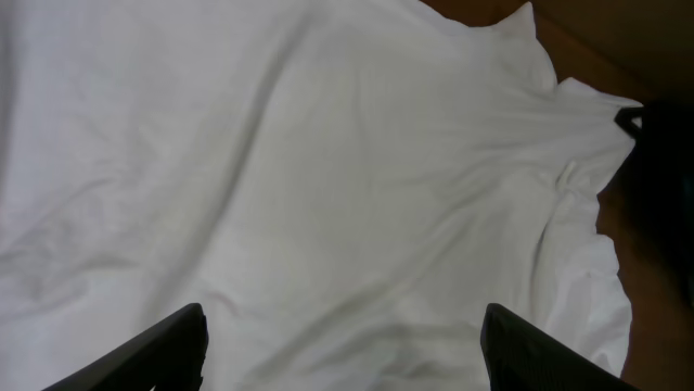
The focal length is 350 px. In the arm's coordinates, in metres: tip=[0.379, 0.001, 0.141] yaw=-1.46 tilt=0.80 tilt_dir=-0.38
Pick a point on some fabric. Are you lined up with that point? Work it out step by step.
Fabric: pixel (319, 166)
Where the gripper would land, going straight down: (243, 294)
Offset right in the image ≈ 0.050 m
Offset up in the image ≈ 0.095 m
Image right, in the arm's axes = (cos(yaw), sin(yaw)) = (cos(-1.46), sin(-1.46)) = (0.111, -0.994)
Image up, in the arm's axes = (-sin(yaw), cos(yaw)) = (0.994, 0.111)
Move = offset right · image right + offset up · image up = 0.050 · (0.111, -0.994) + 0.095 · (0.994, 0.111) = (0.100, -0.039) m
Goal = tip + move = (0.379, 0.001) + (0.100, -0.039) = (0.479, -0.038) m
Length of the move = √(0.100² + (-0.039)²) = 0.107 m
Lined up (within 0.02 m)? 0.107 ≥ 0.02, so no
